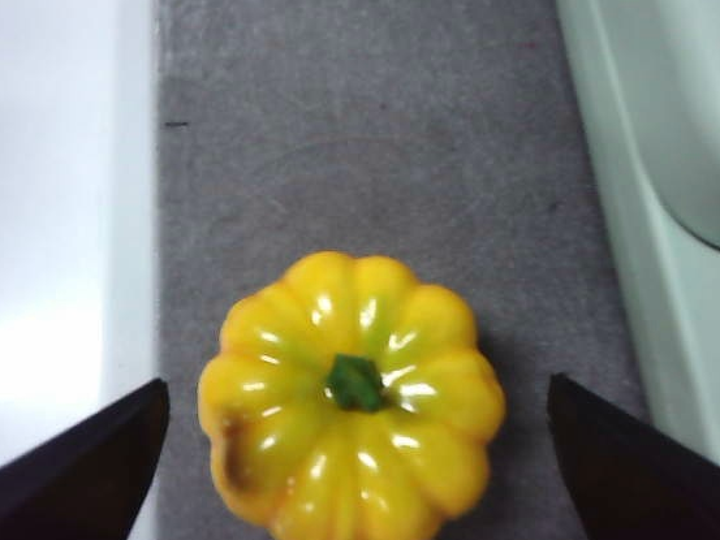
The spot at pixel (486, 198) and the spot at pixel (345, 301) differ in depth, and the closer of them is the spot at pixel (345, 301).
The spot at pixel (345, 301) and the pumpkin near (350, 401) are 2.2 centimeters apart.
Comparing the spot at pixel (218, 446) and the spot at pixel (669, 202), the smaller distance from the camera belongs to the spot at pixel (218, 446).
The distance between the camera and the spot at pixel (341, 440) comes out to 12.1 centimeters.
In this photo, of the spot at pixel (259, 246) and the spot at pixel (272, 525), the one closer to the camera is the spot at pixel (272, 525).
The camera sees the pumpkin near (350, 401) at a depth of 12.5 centimeters.
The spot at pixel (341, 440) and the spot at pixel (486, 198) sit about 11.8 centimeters from each other.
